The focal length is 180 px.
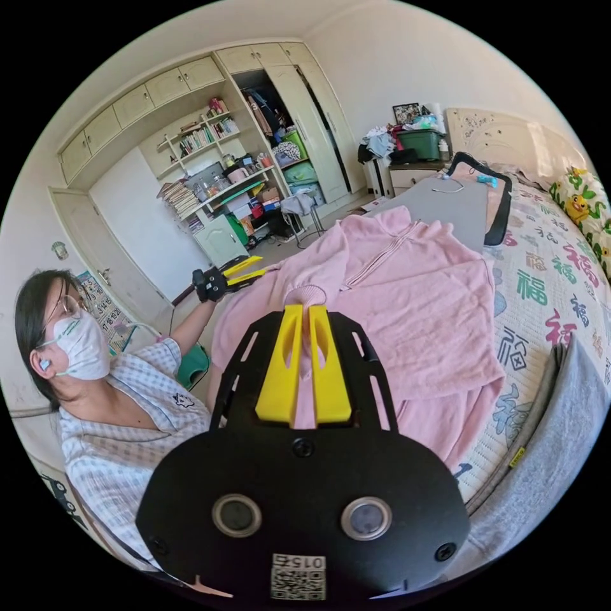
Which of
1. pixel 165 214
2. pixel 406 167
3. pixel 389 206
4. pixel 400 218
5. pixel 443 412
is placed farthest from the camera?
pixel 165 214

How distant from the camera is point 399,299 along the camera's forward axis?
362 mm

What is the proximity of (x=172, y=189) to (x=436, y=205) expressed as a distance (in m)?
2.524

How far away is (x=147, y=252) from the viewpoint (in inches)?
83.17

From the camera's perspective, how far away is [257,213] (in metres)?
2.442

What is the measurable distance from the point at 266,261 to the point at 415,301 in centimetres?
215.1

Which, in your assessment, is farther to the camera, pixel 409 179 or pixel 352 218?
pixel 409 179

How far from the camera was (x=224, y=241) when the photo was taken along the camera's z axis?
6.941 ft

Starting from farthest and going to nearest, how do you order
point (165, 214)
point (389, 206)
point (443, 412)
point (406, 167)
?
point (165, 214), point (406, 167), point (389, 206), point (443, 412)

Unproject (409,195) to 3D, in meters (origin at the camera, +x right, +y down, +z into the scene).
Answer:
(0.613, -0.654, 0.810)

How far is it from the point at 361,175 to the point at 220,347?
3276mm

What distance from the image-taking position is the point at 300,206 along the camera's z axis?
1642mm

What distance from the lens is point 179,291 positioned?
106.03 inches

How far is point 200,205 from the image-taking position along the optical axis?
5.726 ft

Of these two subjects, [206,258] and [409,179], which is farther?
[206,258]

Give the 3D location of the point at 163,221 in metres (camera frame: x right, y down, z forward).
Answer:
(-2.130, -1.334, 2.036)

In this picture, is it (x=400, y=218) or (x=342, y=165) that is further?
(x=342, y=165)

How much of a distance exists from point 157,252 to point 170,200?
1068 mm

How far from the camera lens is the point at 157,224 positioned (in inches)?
79.28

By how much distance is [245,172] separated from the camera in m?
1.861

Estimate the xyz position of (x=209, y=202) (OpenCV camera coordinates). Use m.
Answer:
(-1.145, -1.297, 1.777)

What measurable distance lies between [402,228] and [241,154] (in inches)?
114.99

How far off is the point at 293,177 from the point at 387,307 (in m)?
2.603
